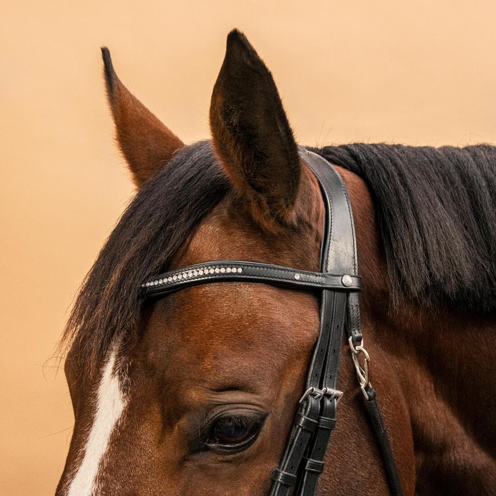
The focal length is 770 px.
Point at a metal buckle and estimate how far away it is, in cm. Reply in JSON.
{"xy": [358, 367], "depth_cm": 70.4}
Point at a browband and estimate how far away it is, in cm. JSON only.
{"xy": [247, 276], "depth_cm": 69.2}
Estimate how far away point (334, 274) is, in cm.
71.0
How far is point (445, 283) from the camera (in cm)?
74.7
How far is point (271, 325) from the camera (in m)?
0.678
